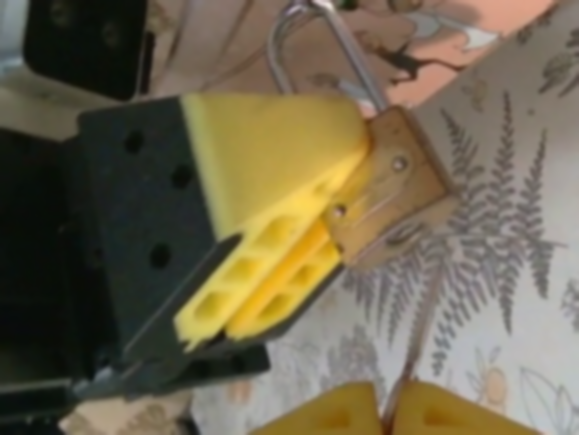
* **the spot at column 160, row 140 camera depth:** 6.0 inches
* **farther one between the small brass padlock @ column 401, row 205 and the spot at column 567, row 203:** the spot at column 567, row 203
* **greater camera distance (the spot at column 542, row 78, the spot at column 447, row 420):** the spot at column 542, row 78
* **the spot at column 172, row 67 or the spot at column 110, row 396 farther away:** the spot at column 172, row 67
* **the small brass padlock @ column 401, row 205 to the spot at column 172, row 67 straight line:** 4.1 inches
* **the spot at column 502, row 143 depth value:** 8.3 inches
